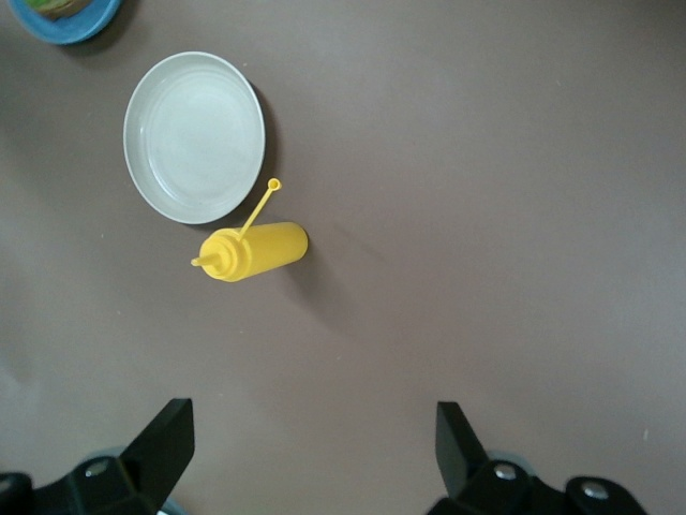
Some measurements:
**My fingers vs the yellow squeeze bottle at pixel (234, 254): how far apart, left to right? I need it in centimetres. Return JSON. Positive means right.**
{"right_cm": -8.2}

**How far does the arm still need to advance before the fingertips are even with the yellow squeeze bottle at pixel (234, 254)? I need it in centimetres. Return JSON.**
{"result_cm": 19.4}

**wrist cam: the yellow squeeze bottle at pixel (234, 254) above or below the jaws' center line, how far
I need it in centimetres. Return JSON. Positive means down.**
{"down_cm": -4.1}

